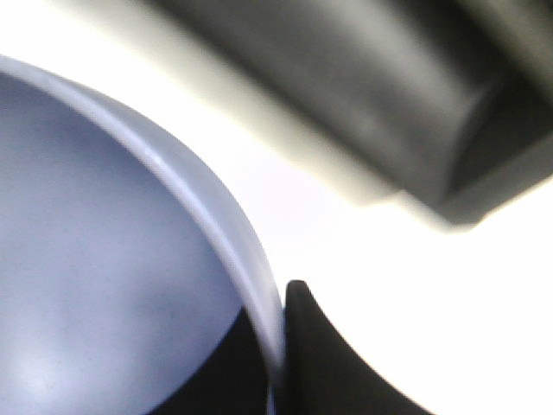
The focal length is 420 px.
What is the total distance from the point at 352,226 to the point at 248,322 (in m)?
0.33

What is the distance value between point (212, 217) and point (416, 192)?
0.25m

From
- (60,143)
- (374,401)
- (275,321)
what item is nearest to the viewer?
(374,401)

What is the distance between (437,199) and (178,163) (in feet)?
0.85

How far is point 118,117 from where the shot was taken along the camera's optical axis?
0.273ft

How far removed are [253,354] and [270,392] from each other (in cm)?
1.1

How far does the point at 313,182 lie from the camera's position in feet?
1.25

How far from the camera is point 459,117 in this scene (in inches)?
11.68

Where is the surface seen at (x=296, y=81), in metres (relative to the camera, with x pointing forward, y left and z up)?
(0.259, -0.010, 0.071)

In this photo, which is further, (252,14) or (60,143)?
(252,14)

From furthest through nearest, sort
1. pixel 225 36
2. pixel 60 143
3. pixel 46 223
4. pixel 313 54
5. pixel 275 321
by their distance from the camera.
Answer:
pixel 313 54 > pixel 225 36 > pixel 46 223 > pixel 60 143 > pixel 275 321

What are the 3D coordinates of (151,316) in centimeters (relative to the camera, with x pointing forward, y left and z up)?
(13.9, 4.2, -3.8)

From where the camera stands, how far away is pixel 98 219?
0.449 ft

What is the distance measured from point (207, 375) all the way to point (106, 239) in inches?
3.23

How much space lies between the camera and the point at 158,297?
138 mm

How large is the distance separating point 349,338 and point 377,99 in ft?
1.15

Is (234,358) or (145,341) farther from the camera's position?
(145,341)

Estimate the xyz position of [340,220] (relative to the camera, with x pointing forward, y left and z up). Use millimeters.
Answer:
(411, -59, -22)

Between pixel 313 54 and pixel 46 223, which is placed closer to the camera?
pixel 46 223

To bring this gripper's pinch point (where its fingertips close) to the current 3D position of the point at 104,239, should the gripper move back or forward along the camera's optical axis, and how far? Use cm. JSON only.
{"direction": "forward", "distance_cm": 2.2}

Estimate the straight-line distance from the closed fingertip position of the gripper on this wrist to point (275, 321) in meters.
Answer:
0.02

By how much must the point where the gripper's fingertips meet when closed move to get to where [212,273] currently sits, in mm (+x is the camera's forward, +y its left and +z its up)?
(10, 21, 9)

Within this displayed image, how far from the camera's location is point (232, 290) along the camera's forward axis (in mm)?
127

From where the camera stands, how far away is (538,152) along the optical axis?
0.26 metres

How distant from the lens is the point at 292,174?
372 millimetres

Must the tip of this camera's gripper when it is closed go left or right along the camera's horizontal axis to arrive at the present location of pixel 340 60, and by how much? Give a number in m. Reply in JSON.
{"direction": "right", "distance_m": 0.038}

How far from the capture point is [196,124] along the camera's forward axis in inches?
13.24
